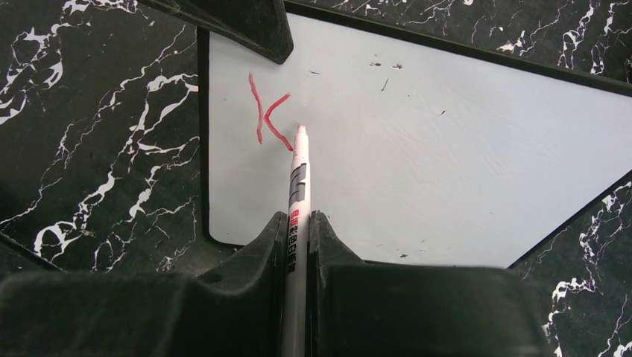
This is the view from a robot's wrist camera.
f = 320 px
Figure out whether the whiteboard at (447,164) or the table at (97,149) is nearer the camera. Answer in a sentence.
Between the table at (97,149) and the whiteboard at (447,164), the one more in the foreground is the whiteboard.
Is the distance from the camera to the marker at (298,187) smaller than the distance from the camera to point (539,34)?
Yes
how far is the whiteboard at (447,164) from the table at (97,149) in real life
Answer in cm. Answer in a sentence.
The distance separating the table at (97,149) and the whiteboard at (447,164) is roughly 30.3 centimetres.
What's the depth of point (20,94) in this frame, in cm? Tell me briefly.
Point (20,94) sits 28.9 centimetres from the camera.
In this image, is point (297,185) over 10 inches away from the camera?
No
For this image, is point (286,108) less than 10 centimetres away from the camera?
No
